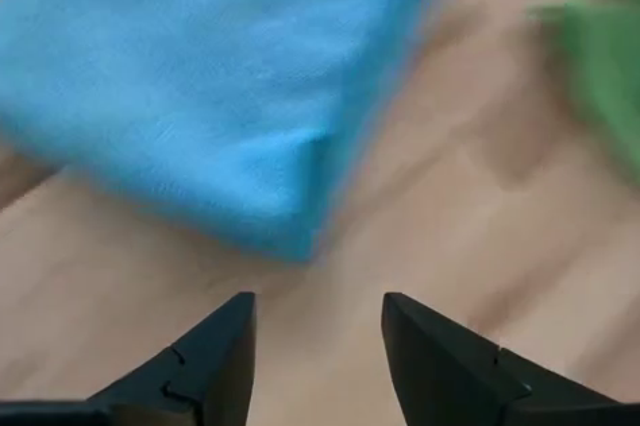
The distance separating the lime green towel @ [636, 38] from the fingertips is 0.210 m.
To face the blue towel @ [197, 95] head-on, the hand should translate 0.048 m left and 0.049 m up.
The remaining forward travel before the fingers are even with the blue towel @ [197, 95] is 0.095 m.
